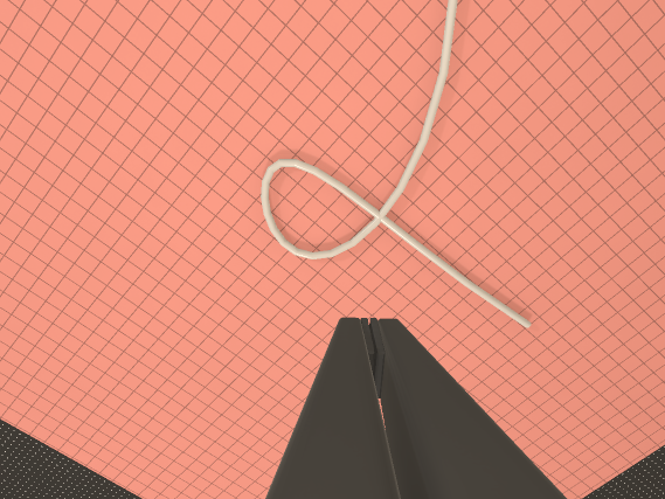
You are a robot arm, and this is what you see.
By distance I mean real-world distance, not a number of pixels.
I'm wondering how far pixel (305,40) is from pixel (501,361).
=> Approx. 0.211 m
Based on this photo, what's the distance between pixel (253,290) and pixel (69,201)?
=> Approx. 0.105 m
Report the depth value at pixel (321,94).
=> Approx. 0.223 m
